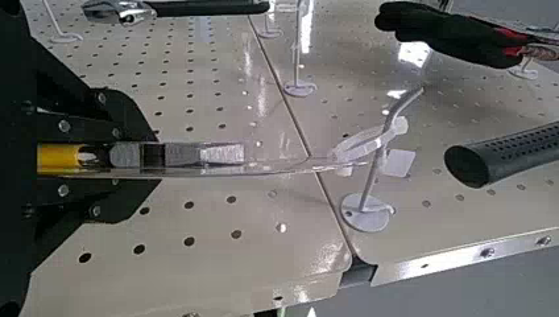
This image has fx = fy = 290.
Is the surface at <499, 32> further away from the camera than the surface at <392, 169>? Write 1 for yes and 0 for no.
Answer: 1
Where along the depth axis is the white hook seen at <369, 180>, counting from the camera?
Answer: 17.1 cm
